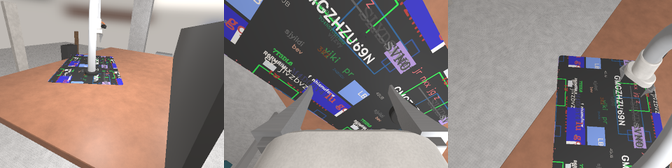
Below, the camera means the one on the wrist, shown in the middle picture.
Question: I need to line up with the key. How far sideways? Spell it out.
Answer: one inch right

Question: How far ahead, along the approach direction, is the key from the gripper fingers? Spell it out.
Answer: seven inches

Question: Before grasping, in my camera's picture, do I need to go up or down to point straight at the key?
Answer: up

